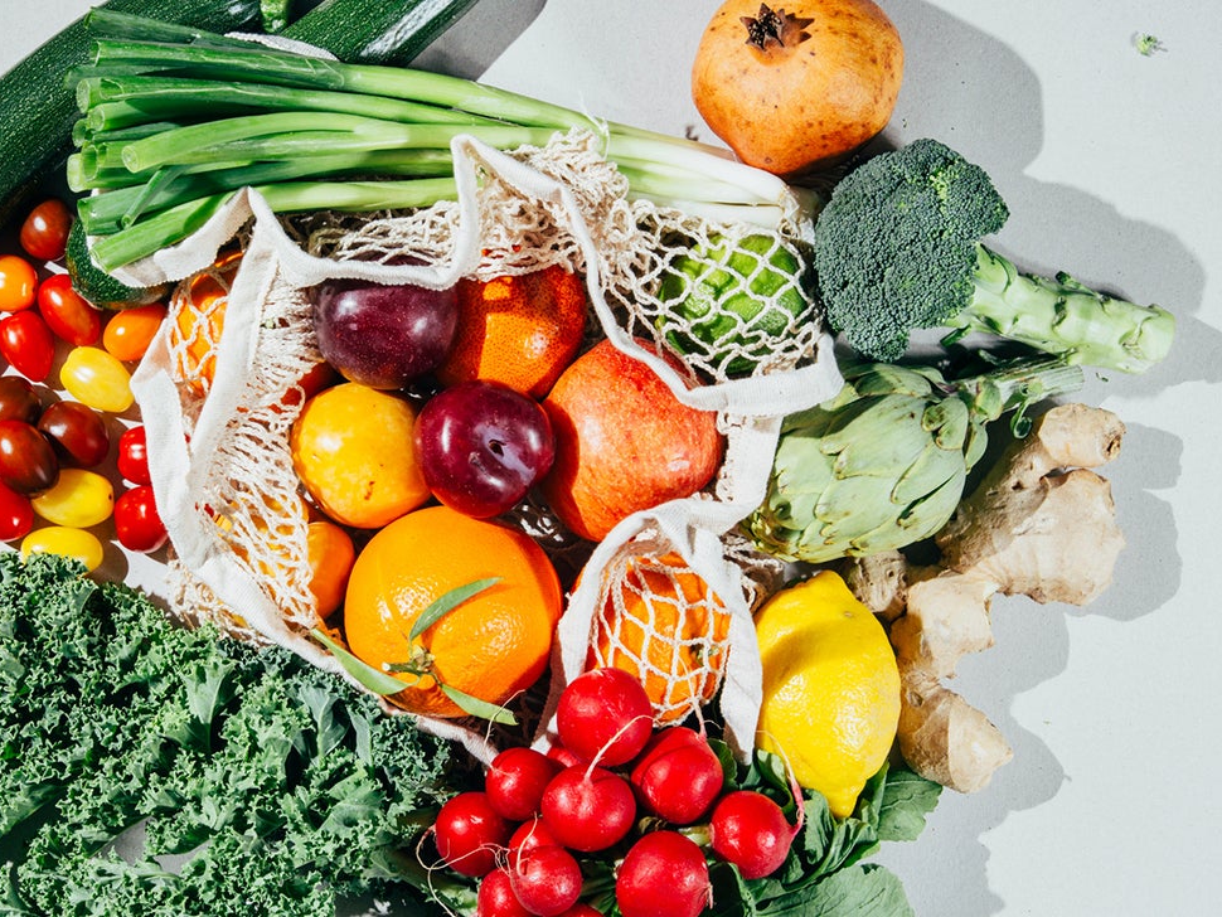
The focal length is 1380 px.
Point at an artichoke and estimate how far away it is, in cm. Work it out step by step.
Location: (890, 457)
Opposite edges: (752, 535), (1060, 359)
Size in the image = sqrt((1060 - 752)**2 + (535 - 359)**2) = 355 px
Real size ~ 13.6 cm
Depth = focal length * real size / size in the image = 1380 * 13.6 / 355 = 52.9 cm
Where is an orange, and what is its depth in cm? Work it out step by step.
Location: (469, 631)
Opposite edges: (350, 580), (553, 640)
Size in the image = sqrt((553 - 350)**2 + (640 - 580)**2) = 212 px
Real size ~ 7.8 cm
Depth = focal length * real size / size in the image = 1380 * 7.8 / 212 = 50.8 cm
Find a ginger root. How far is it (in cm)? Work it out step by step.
Location: (984, 562)
Opposite edges: (902, 755), (1092, 408)
Size in the image = sqrt((1092 - 902)**2 + (755 - 408)**2) = 396 px
Real size ~ 16.1 cm
Depth = focal length * real size / size in the image = 1380 * 16.1 / 396 = 56.1 cm
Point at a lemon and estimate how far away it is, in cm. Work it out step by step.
Location: (825, 689)
Opposite edges: (813, 578), (845, 813)
Size in the image = sqrt((845 - 813)**2 + (813 - 578)**2) = 237 px
Real size ~ 9.2 cm
Depth = focal length * real size / size in the image = 1380 * 9.2 / 237 = 53.6 cm
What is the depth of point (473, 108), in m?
0.52
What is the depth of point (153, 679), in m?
0.53
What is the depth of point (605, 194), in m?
0.52
